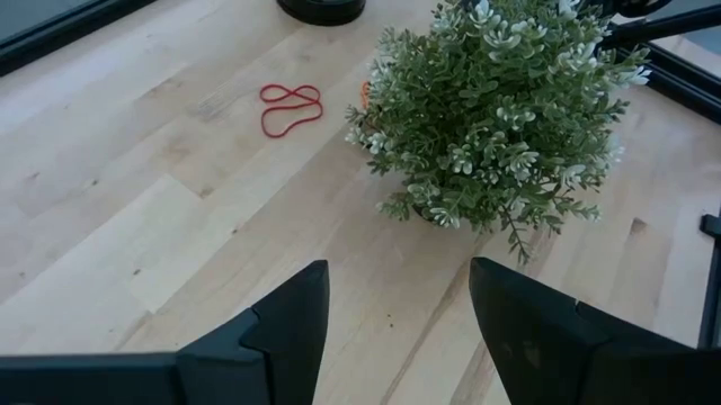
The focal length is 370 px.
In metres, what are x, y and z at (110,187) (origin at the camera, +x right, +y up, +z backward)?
(-0.230, 0.018, -0.329)

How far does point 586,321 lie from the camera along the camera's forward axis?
0.066m

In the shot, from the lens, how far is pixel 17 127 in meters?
0.341

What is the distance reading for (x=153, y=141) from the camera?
1.178ft

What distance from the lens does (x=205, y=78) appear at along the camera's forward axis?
0.407m

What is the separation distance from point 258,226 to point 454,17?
23.3 centimetres

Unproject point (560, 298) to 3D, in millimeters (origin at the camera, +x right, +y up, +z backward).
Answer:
(42, -19, -76)

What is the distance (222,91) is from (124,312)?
244 millimetres

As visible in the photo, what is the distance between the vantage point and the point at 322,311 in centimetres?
9.3

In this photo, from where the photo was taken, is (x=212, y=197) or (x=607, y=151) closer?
(x=607, y=151)

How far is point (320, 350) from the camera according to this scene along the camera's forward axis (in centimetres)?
9.2

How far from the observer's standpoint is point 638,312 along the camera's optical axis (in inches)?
14.06

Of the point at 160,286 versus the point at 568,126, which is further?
the point at 160,286

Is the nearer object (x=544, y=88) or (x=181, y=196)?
(x=544, y=88)

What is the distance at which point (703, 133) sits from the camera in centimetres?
50.7

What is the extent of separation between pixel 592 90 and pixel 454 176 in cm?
8.8

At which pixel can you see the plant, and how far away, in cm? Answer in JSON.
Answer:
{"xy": [496, 107], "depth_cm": 20.6}

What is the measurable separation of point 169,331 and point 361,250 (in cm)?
17.0
